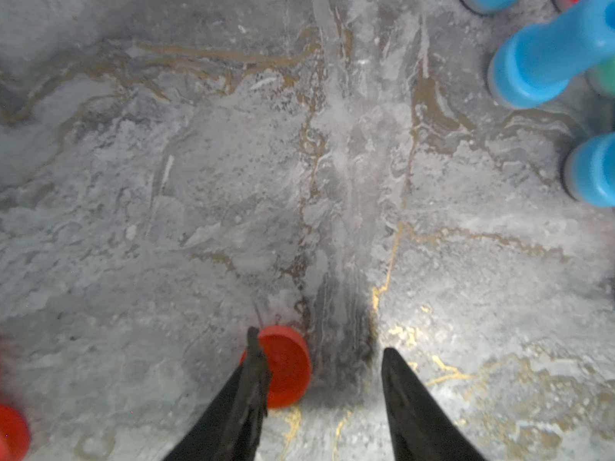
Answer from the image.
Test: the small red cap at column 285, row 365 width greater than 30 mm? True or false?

False

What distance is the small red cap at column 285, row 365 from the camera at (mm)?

About 95 mm

